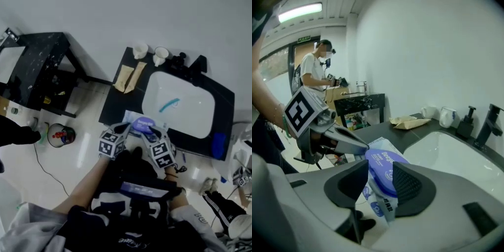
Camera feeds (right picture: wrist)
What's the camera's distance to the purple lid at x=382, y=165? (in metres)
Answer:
The camera is 0.126 metres from the purple lid at x=382, y=165.
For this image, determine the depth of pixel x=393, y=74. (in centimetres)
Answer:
Its depth is about 55.9 centimetres.
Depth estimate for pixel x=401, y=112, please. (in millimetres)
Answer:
624 millimetres from the camera.
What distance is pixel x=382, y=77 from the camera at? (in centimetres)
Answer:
About 69.5 centimetres.
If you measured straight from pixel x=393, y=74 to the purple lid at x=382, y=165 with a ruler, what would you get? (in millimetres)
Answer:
Straight line: 686 millimetres.
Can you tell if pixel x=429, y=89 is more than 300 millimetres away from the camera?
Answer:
yes
